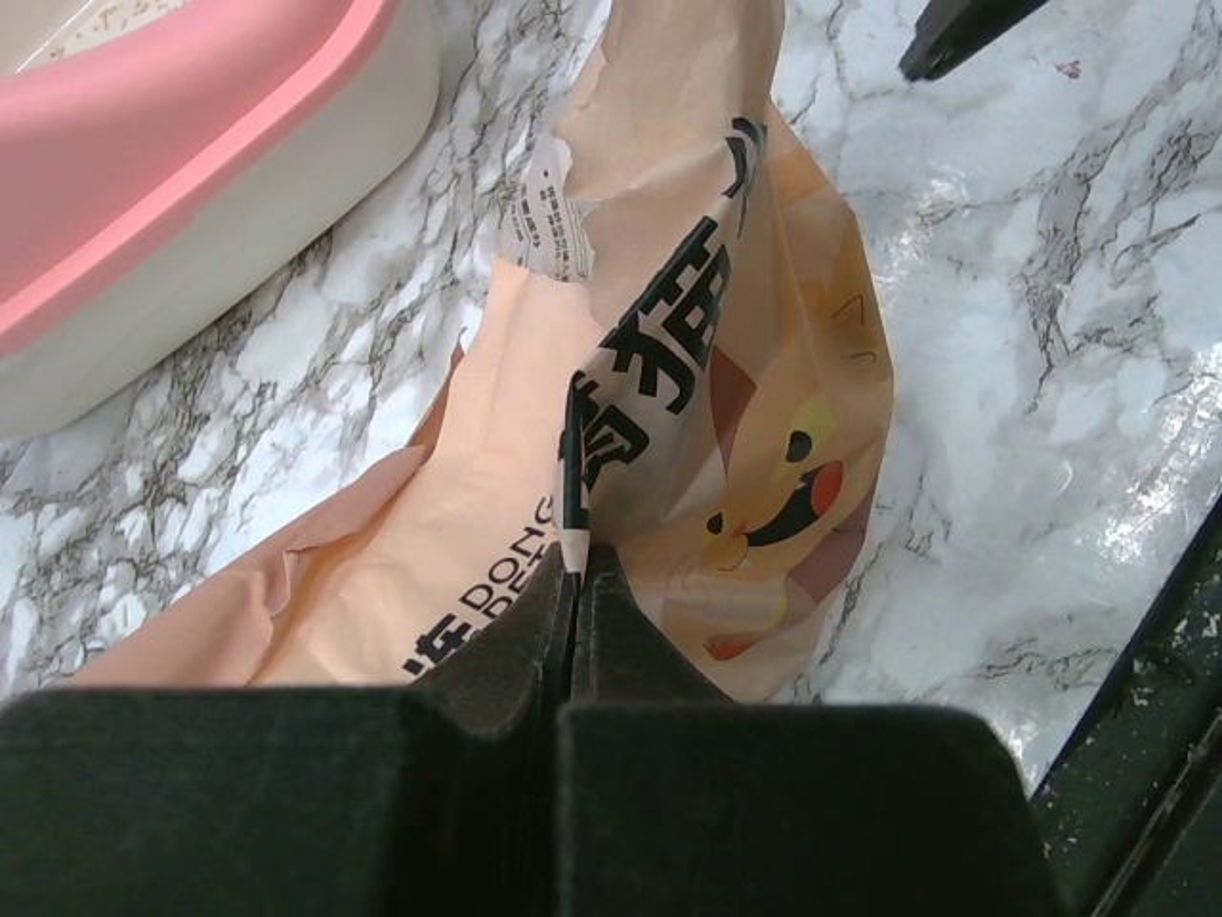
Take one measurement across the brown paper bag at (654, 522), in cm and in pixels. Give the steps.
Actual span ≈ 12.1 cm
Endpoints: (459, 366), (813, 649)
Apparent span = sqrt((813 - 459)^2 + (649 - 366)^2) = 453 px
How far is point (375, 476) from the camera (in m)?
0.186
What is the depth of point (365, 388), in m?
0.340
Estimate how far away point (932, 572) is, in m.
0.258
